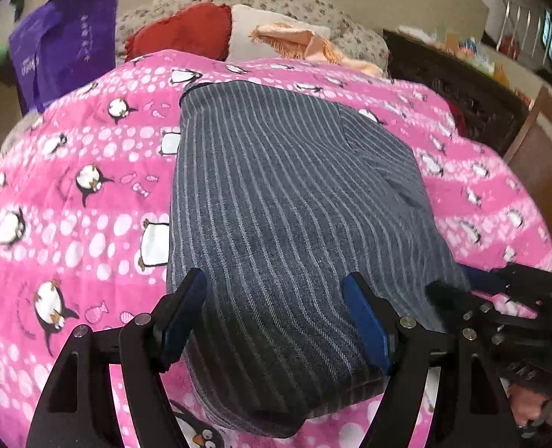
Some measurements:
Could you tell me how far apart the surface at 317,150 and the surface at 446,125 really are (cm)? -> Approx. 53.0cm
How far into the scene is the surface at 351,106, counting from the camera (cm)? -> Approx. 33.0cm
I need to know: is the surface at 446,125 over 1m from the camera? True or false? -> False
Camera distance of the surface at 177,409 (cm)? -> Approx. 9.9cm
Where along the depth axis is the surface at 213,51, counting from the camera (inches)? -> Approx. 25.8in
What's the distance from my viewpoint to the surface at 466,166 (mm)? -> Approx. 363mm
